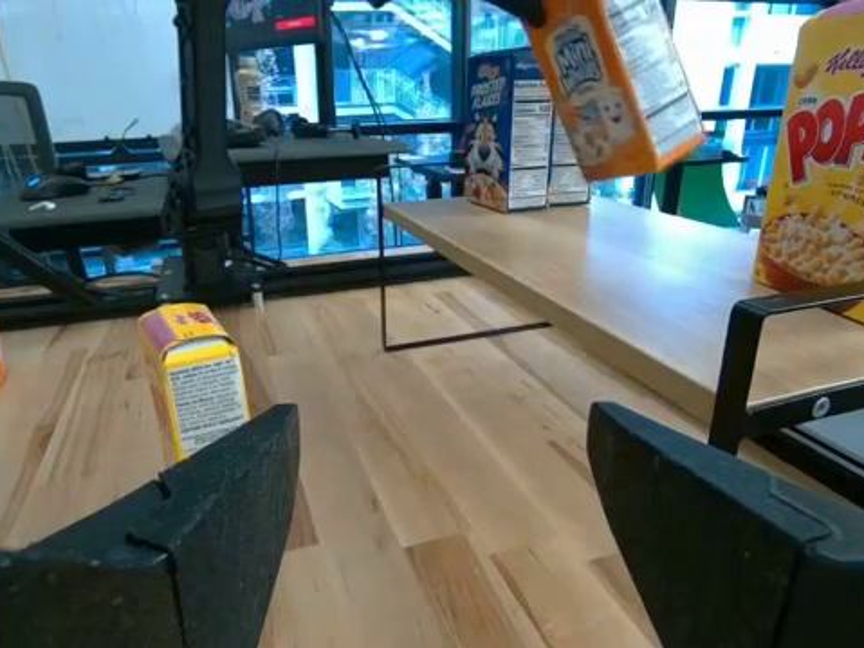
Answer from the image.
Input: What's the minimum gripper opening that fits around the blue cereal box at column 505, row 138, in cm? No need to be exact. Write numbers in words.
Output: Seven centimetres
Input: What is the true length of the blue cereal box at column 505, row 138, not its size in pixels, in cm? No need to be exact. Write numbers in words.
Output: Twelve centimetres
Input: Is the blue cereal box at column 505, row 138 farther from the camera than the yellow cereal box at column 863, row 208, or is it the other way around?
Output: The blue cereal box
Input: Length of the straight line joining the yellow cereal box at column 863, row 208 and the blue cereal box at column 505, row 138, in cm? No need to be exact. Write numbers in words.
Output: Twenty-seven centimetres
